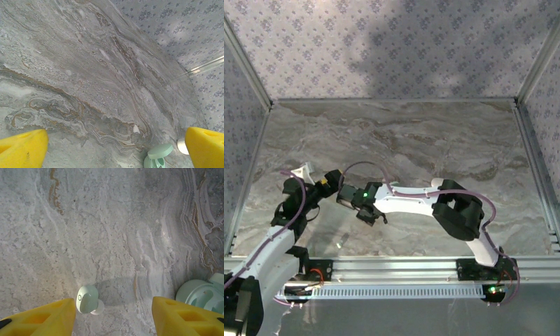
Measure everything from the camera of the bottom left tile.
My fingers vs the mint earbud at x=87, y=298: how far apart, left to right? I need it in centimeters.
left 1.9 centimeters
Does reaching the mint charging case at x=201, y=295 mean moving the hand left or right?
right
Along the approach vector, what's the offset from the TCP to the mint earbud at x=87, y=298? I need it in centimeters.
0.7 centimeters
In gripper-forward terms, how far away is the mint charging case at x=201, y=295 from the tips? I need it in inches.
0.9 inches
